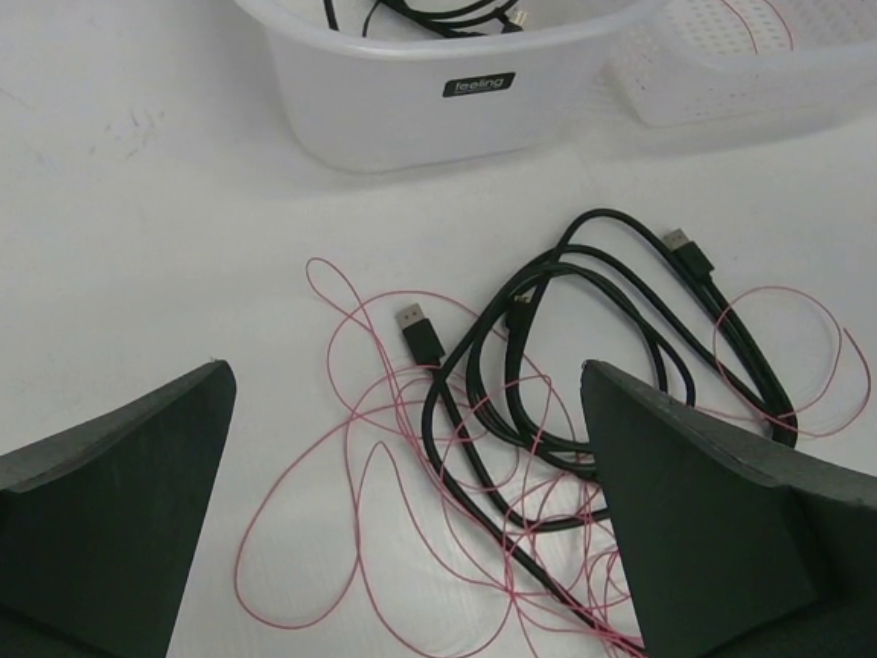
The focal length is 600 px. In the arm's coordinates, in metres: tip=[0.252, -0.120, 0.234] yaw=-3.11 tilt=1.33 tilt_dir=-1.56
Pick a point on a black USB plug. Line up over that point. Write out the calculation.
Black USB plug: at (419, 334)
Where the gripper would land: (383, 499)
Error right in the picture ≈ 0.021 m
Error up in the picture ≈ 0.102 m
Picture right, in the arm's axes = (cos(yaw), sin(yaw)) = (cos(-3.11), sin(-3.11)) = (-1.000, -0.032)
Picture up, in the arm's axes = (-sin(yaw), cos(yaw)) = (0.032, -1.000)
Move = error right × picture right + error up × picture up = 0.021 × (-1.000, -0.032) + 0.102 × (0.032, -1.000) = (-0.018, -0.103) m
New position = tip + move = (0.252, -0.120) + (-0.018, -0.103) = (0.234, -0.223) m
Distance to move = √((-0.018)² + (-0.103)²) = 0.105 m
Lined up to begin with (within 0.02 m)? 0.105 ≥ 0.02, so no
